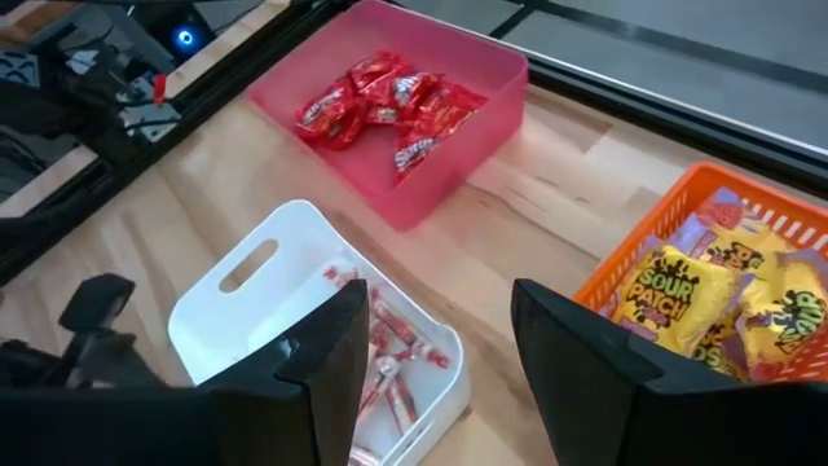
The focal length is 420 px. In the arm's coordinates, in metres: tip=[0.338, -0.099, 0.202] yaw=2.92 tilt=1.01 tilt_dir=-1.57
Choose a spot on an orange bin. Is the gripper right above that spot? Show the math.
Orange bin: at (797, 220)
Going straight down, the gripper lands at: (535, 433)
Gap right in the picture ≈ 0.171 m
Gap up in the picture ≈ 0.098 m
Picture right, in the arm's axes = (cos(yaw), sin(yaw)) = (cos(2.92), sin(2.92)) = (-0.976, 0.220)
Picture up, in the arm's axes = (-sin(yaw), cos(yaw)) = (-0.220, -0.976)
Move = gap right × picture right + gap up × picture up = 0.171 × (-0.976, 0.220) + 0.098 × (-0.220, -0.976) = (-0.188, -0.058) m
Goal = tip + move = (0.338, -0.099) + (-0.188, -0.058) = (0.150, -0.157) m
Distance to move = √((-0.188)² + (-0.058)²) = 0.197 m
Lined up (within 0.02 m)? 0.197 ≥ 0.02, so no
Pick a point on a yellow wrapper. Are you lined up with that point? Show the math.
Yellow wrapper: at (679, 290)
Going straight down, the gripper lands at: (535, 433)
Gap right in the picture ≈ 0.094 m
Gap up in the picture ≈ 0.058 m
Picture right, in the arm's axes = (cos(yaw), sin(yaw)) = (cos(2.92), sin(2.92)) = (-0.976, 0.220)
Picture up, in the arm's axes = (-sin(yaw), cos(yaw)) = (-0.220, -0.976)
Move = gap right × picture right + gap up × picture up = 0.094 × (-0.976, 0.220) + 0.058 × (-0.220, -0.976) = (-0.105, -0.036) m
Goal = tip + move = (0.338, -0.099) + (-0.105, -0.036) = (0.233, -0.135) m
Distance to move = √((-0.105)² + (-0.036)²) = 0.111 m
Lined up (within 0.02 m)? 0.111 ≥ 0.02, so no
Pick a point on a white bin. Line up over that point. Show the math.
White bin: at (223, 322)
Going straight down, the gripper lands at: (535, 433)
Gap right in the picture ≈ -0.228 m
Gap up in the picture ≈ 0.086 m
Picture right, in the arm's axes = (cos(yaw), sin(yaw)) = (cos(2.92), sin(2.92)) = (-0.976, 0.220)
Picture up, in the arm's axes = (-sin(yaw), cos(yaw)) = (-0.220, -0.976)
Move = gap right × picture right + gap up × picture up = -0.228 × (-0.976, 0.220) + 0.086 × (-0.220, -0.976) = (0.204, -0.134) m
Goal = tip + move = (0.338, -0.099) + (0.204, -0.134) = (0.542, -0.233) m
Distance to move = √(0.204² + (-0.134)²) = 0.244 m
Lined up before the move (within 0.02 m)? 0.244 ≥ 0.02, so no
